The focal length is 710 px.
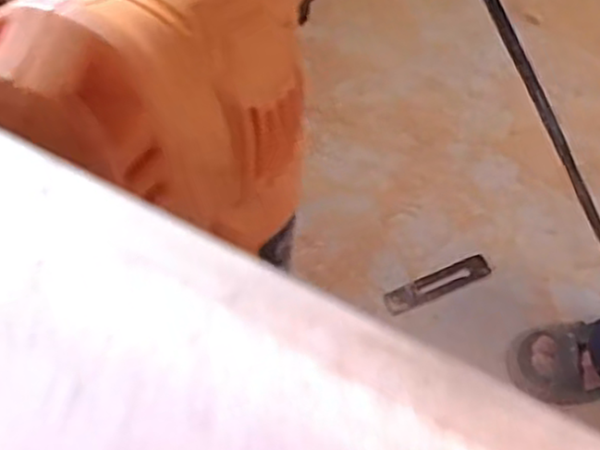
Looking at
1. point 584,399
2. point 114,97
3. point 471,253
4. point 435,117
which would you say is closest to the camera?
point 114,97

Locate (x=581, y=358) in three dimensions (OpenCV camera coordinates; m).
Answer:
(0.382, 0.182, 0.970)

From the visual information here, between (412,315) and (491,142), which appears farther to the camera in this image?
(491,142)

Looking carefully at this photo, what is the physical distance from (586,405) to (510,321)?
15.2cm

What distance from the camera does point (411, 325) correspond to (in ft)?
3.493

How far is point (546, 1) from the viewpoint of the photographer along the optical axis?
4.526 ft

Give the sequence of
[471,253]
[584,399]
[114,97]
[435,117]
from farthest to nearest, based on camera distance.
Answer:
[435,117] → [471,253] → [584,399] → [114,97]

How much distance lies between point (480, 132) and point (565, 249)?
10.76 inches

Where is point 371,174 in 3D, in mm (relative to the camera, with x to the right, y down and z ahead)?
(120, -86, 1201)

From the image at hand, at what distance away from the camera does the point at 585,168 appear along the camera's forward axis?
121.3 centimetres

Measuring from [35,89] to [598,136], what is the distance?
4.132ft

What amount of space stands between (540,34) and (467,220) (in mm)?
441

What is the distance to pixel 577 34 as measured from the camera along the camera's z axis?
1.350m

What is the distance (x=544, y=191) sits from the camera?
3.857 feet

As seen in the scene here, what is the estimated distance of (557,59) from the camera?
52.54 inches

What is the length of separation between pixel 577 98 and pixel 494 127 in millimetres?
163

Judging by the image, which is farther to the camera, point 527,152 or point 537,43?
point 537,43

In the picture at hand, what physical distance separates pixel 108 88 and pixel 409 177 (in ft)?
3.680

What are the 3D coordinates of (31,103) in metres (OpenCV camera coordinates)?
(-0.046, -0.021, 0.120)

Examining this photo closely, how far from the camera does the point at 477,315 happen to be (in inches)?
41.97

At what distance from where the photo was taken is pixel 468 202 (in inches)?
46.41

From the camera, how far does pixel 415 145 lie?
4.090ft

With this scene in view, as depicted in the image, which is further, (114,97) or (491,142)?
(491,142)
